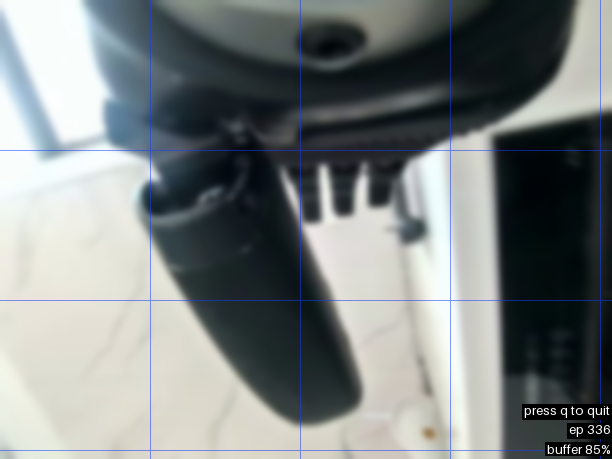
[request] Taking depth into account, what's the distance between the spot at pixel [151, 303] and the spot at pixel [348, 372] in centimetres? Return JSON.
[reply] {"result_cm": 88.1}
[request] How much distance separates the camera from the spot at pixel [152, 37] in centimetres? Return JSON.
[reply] {"result_cm": 4.1}
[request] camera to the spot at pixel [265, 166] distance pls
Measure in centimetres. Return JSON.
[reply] {"result_cm": 6.0}
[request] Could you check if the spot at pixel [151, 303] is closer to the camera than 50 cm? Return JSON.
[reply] {"result": false}
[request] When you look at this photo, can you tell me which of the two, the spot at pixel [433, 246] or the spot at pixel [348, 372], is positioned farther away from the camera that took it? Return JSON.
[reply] {"result": "spot at pixel [433, 246]"}
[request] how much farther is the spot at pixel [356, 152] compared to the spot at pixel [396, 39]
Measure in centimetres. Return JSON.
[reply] {"result_cm": 3.4}
